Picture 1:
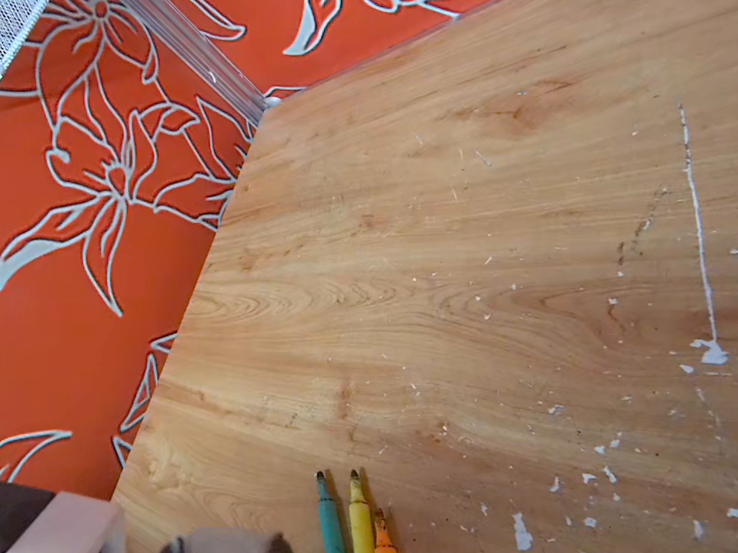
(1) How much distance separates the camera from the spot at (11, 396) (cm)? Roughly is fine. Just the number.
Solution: 54
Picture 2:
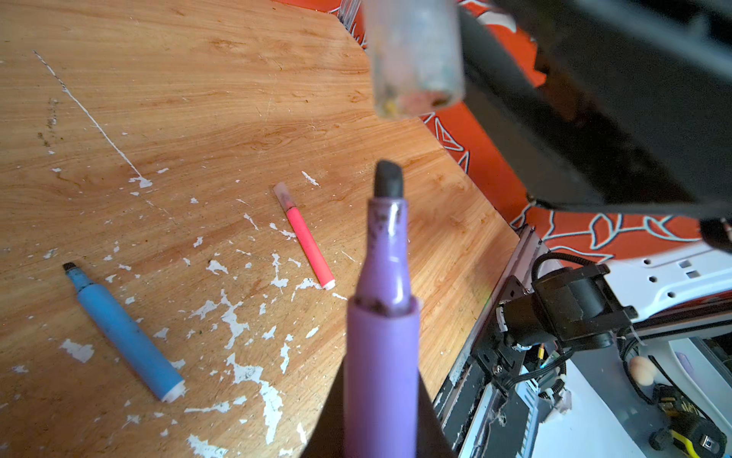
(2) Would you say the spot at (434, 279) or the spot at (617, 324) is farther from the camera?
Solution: spot at (434, 279)
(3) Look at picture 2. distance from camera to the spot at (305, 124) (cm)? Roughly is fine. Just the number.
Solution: 41
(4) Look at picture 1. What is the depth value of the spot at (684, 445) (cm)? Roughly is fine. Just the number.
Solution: 33
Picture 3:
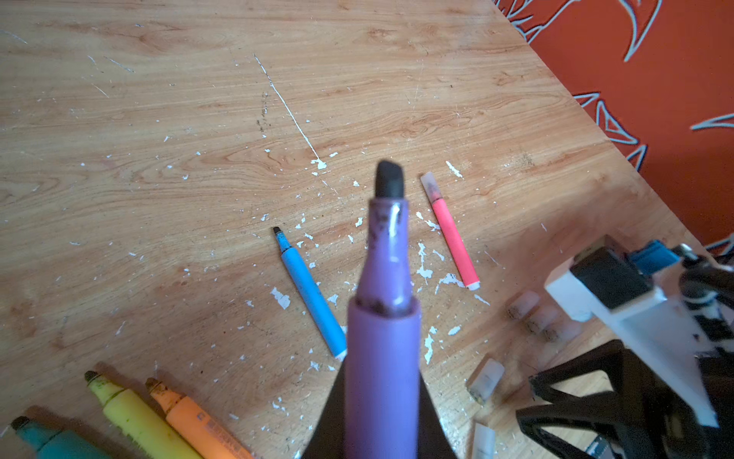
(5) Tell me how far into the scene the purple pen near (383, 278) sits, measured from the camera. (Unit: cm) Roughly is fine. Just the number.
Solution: 5
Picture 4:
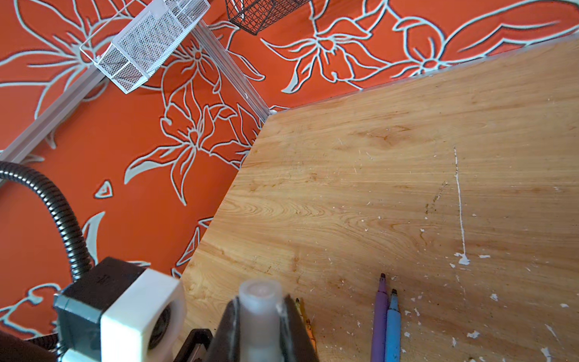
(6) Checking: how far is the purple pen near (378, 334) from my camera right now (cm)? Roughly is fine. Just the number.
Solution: 34
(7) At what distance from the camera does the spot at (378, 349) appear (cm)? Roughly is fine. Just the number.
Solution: 33
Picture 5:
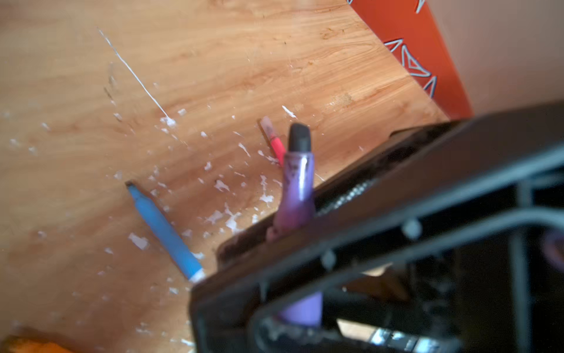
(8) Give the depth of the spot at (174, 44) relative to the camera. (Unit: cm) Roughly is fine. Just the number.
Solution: 31
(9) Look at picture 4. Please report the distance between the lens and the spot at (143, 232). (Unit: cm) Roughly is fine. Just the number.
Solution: 61
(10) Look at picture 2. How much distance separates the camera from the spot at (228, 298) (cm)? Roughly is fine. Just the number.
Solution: 24
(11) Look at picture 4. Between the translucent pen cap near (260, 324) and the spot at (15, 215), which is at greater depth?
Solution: spot at (15, 215)
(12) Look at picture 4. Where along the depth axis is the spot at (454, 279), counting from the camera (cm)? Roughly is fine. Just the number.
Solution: 34
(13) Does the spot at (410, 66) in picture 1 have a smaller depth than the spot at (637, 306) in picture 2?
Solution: no
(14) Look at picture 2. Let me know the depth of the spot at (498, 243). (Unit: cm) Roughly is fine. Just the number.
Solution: 51
